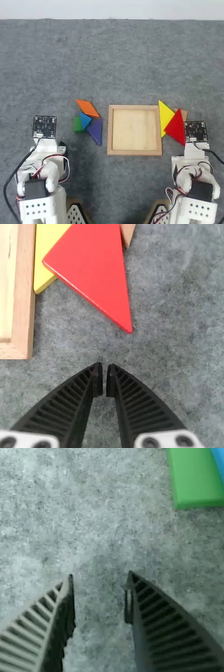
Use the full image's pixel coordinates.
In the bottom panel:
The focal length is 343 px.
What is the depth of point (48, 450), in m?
0.160
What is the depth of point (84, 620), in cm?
14.2
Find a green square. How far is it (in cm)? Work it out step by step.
Pixel: (192, 469)
Endpoints: (170, 471), (216, 466)
Size in pixels = √((216 − 170)² + (471 − 466)²) = 46 px
Real size ≈ 1.9 cm
Depth = focal length × real size ÷ size in pixels = 343 × 1.9 ÷ 46 = 14.2 cm
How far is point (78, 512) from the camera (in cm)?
15.2
